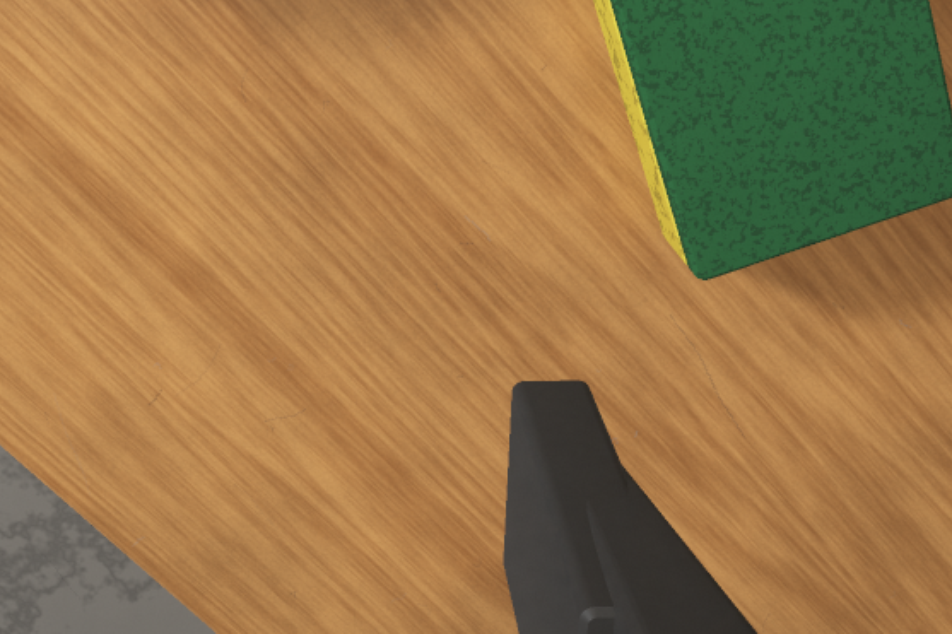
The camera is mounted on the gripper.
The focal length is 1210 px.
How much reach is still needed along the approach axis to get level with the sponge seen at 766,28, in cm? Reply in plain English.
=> The sponge seen at 766,28: 14.8 cm.
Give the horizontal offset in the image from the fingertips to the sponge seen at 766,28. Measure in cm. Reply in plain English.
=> 10.5 cm right, more or less.
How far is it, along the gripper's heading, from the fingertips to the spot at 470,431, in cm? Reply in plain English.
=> I'd say 17.0 cm.
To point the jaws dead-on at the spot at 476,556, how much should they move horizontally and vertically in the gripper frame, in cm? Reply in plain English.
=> 5.5 cm right and 13.5 cm down, roughly.
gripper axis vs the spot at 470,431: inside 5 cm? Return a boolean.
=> False
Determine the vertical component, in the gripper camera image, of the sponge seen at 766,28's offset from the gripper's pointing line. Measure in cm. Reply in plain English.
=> The sponge seen at 766,28 is 1.1 cm up.
